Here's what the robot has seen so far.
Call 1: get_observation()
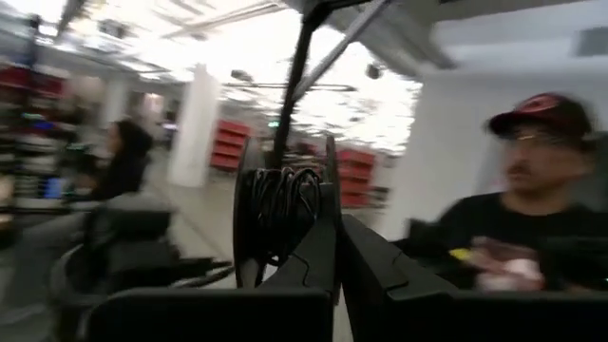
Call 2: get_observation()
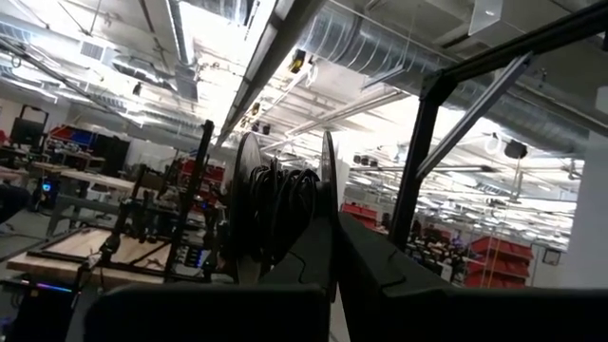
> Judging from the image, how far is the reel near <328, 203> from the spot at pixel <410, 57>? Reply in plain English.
Around 9.4 feet, point to point.
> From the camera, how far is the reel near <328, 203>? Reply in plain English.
0.4 feet.
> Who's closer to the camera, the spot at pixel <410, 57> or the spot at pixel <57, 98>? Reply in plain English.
the spot at pixel <410, 57>
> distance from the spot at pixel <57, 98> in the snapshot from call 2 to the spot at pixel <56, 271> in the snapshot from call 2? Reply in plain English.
Best guess: 15.5 feet.
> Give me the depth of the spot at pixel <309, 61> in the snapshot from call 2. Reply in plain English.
It's about 11.7 feet away.
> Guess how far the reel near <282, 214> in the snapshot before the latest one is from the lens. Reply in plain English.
About 0.4 feet.
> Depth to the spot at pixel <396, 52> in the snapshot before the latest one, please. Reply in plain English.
Maybe 11.8 feet.
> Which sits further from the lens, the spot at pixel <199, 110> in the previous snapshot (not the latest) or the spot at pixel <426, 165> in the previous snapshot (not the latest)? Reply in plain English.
It would be the spot at pixel <199, 110> in the previous snapshot (not the latest).
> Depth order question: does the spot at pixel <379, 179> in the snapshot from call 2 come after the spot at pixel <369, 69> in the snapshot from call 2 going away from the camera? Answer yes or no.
Yes.
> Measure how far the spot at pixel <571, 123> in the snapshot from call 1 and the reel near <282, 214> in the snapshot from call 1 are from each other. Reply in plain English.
approx 2.7 feet
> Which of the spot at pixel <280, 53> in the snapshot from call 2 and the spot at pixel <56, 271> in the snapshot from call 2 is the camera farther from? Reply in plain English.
The more distant is the spot at pixel <280, 53> in the snapshot from call 2.
